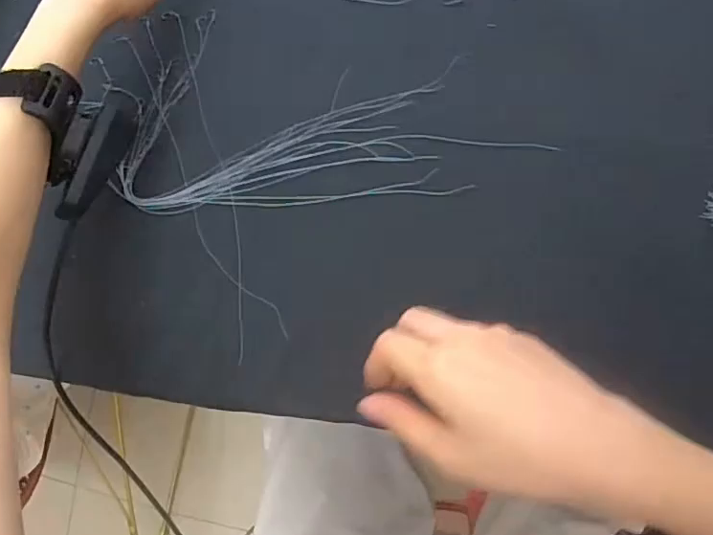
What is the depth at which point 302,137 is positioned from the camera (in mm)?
381

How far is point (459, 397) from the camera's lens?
22.5cm

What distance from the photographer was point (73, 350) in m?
0.34

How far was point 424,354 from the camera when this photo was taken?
0.803ft

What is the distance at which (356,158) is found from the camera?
0.37 m

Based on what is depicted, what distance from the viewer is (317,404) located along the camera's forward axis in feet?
1.09

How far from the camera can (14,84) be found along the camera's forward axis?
0.847 feet

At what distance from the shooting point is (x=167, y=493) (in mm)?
999
